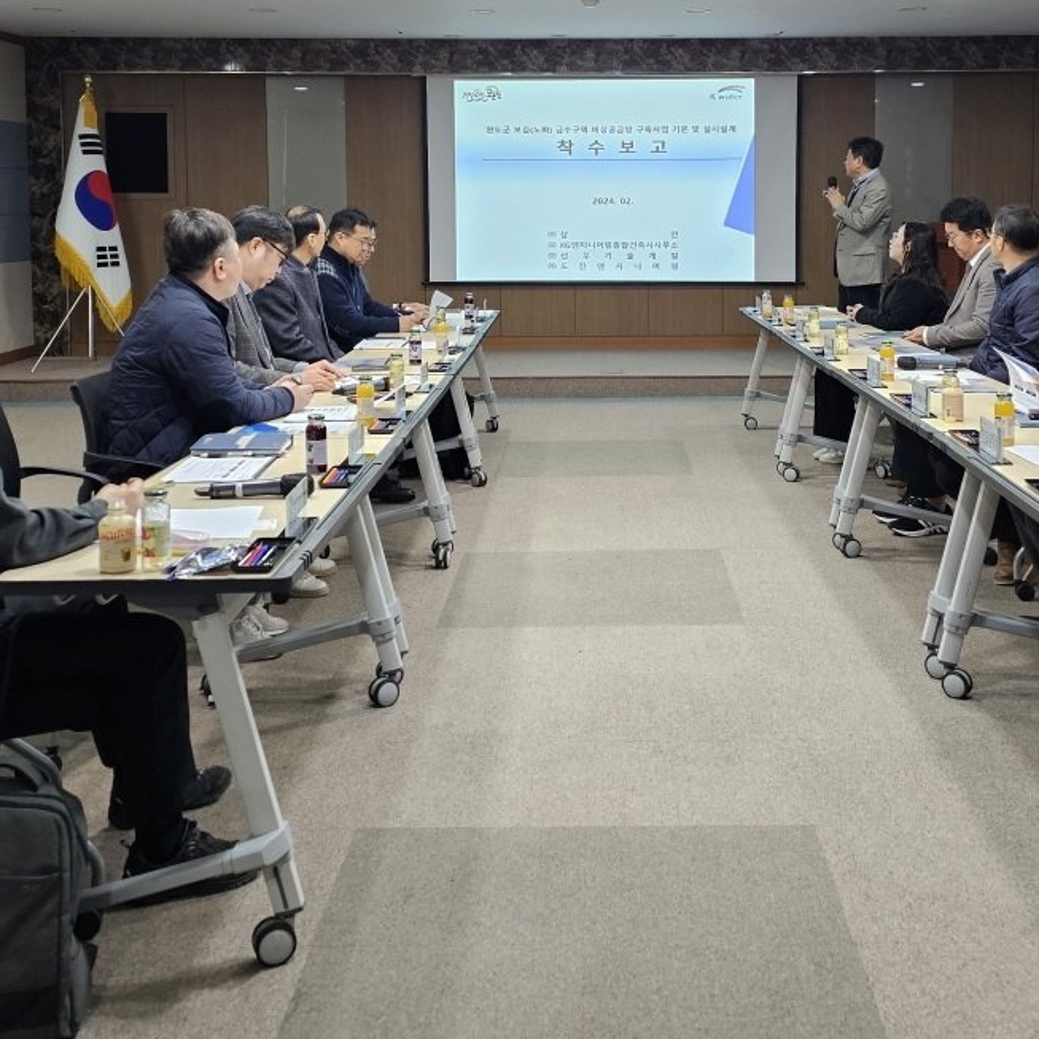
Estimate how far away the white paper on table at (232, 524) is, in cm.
312.3
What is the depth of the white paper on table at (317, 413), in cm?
463.3
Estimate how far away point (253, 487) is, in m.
3.43
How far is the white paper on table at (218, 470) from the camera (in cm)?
365.6
